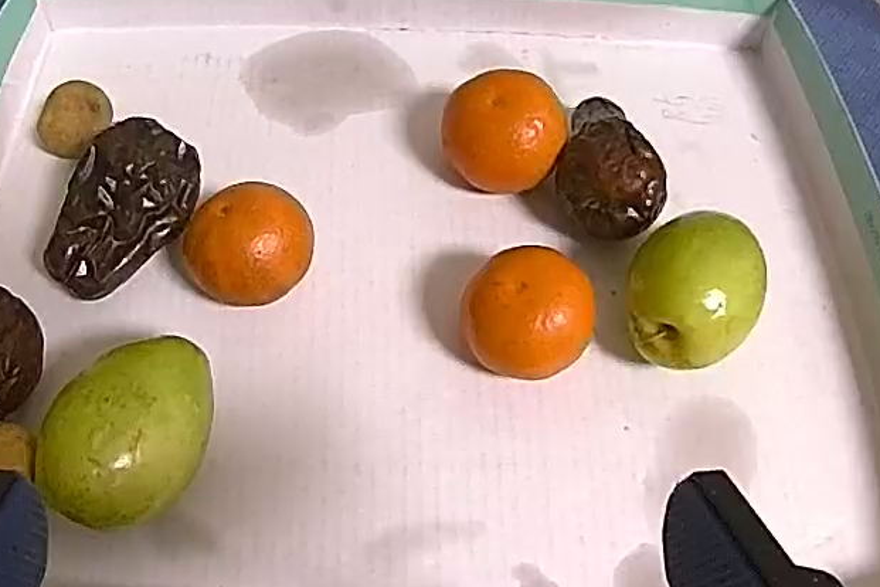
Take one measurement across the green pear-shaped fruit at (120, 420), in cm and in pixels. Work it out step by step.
Actual size ~ 3.7 cm
Endpoints: (82, 373), (179, 493)
Apparent size = sqrt((179 - 82)**2 + (493 - 373)**2) = 154 px
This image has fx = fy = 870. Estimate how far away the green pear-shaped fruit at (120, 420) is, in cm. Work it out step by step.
Depth = focal length * actual size / apparent size = 870 * 3.7 / 154 = 20.9 cm
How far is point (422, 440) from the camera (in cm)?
22.7
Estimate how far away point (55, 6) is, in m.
0.307
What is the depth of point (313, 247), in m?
0.262
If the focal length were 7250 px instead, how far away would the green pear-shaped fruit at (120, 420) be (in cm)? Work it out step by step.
Depth = focal length * actual size / apparent size = 7250 * 3.7 / 154 = 174.2 cm
